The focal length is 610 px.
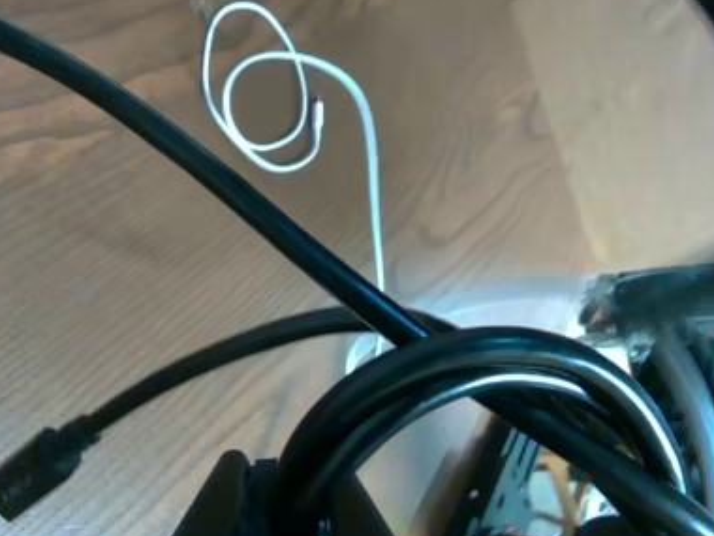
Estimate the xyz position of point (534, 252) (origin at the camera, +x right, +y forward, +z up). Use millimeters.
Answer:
(206, 750, 18)

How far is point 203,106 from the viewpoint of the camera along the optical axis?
1.164 ft

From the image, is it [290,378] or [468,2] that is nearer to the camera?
[290,378]

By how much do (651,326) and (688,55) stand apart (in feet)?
2.569

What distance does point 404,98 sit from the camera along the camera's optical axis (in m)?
0.549

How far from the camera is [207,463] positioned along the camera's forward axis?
1.055 feet

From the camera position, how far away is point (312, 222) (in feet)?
1.388

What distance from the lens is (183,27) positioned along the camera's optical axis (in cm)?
34.9

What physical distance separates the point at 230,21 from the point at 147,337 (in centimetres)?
21.1

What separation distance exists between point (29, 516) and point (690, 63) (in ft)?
2.683

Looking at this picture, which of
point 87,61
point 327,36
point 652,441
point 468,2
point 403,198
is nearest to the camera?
point 652,441

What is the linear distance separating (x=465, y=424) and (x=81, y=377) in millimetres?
372

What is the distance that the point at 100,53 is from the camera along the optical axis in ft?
0.987

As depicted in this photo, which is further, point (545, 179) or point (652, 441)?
point (545, 179)

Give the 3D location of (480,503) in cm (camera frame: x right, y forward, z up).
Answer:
(9.9, 51.7, -19.4)

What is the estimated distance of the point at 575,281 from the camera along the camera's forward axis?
2.811 ft

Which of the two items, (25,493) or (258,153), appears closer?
(25,493)

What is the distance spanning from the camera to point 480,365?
0.079m

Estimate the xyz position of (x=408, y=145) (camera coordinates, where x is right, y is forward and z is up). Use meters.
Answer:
(0.043, 0.541, 0.106)

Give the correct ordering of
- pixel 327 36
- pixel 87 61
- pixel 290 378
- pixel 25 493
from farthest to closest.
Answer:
pixel 327 36 → pixel 290 378 → pixel 87 61 → pixel 25 493

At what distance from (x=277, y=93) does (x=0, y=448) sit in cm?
27.5

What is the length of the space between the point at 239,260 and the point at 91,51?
14.0 cm

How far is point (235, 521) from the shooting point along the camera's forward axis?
0.070 m
